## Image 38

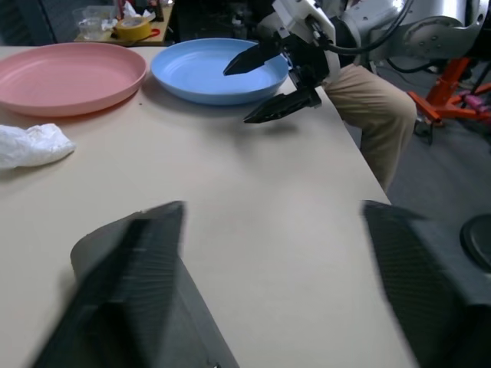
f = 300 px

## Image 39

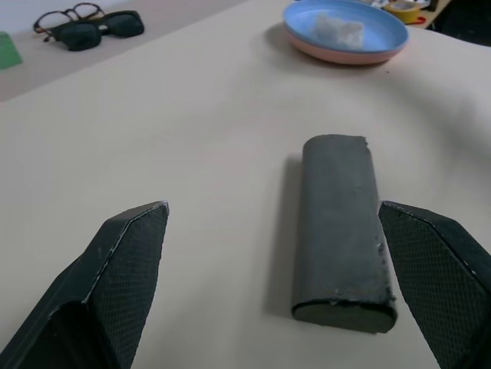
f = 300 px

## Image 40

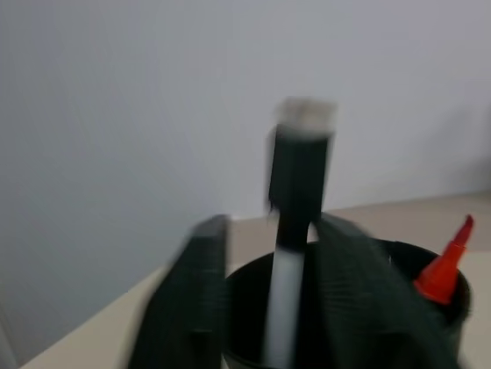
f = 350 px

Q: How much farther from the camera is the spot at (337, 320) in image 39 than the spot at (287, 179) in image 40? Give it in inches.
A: 2.5 inches
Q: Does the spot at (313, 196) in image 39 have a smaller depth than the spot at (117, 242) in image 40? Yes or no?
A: Yes
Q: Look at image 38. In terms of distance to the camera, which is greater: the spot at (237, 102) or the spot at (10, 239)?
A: The spot at (237, 102)
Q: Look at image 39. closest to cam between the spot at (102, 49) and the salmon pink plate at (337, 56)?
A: The salmon pink plate at (337, 56)
